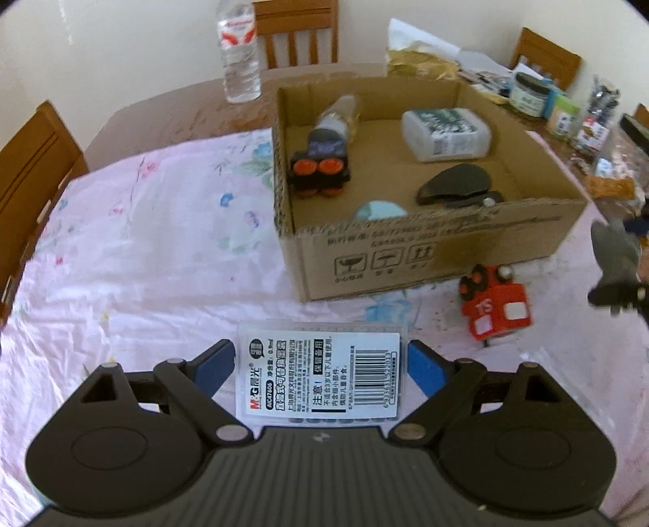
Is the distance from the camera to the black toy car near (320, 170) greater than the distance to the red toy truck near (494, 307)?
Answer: yes
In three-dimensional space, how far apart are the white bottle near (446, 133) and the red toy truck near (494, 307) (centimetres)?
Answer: 19 cm
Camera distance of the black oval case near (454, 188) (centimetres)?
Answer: 25 cm
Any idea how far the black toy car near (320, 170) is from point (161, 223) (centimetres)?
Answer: 17 cm
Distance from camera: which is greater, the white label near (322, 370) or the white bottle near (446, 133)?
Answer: the white bottle
